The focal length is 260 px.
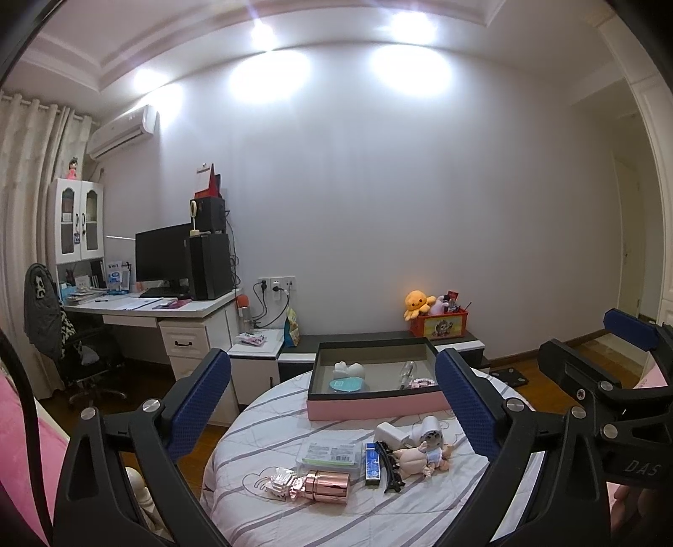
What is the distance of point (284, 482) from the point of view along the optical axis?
253 millimetres

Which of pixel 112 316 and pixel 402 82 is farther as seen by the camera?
pixel 402 82

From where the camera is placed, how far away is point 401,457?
0.911 ft

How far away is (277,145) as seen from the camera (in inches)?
58.48

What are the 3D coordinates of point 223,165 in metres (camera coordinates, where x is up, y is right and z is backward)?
(0.748, -0.714, -1.516)

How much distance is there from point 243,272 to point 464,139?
5.691ft

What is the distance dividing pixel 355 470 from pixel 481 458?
0.608 feet

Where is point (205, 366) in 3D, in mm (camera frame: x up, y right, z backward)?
(-36, -50, -91)

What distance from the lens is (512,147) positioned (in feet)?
4.586

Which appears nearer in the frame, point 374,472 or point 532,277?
point 374,472

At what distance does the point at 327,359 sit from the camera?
0.617 metres

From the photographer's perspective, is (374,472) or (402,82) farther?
(402,82)

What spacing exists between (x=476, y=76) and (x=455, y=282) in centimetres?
166.1

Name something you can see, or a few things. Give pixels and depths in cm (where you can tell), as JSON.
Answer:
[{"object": "red toy crate", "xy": [441, 326], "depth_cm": 138.5}, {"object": "clear plastic case", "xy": [330, 456]}, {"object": "small doll", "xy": [420, 458], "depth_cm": 26.3}, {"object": "rose-gold cylinder", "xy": [328, 486], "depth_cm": 23.5}, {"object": "black hair clip", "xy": [388, 465], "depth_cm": 27.5}, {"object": "white charger", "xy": [388, 433], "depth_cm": 32.0}]

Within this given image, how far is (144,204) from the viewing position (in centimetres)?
157.7

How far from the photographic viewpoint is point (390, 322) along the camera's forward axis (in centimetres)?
160.3

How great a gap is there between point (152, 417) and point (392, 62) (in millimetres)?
2128

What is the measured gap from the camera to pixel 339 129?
1.455m
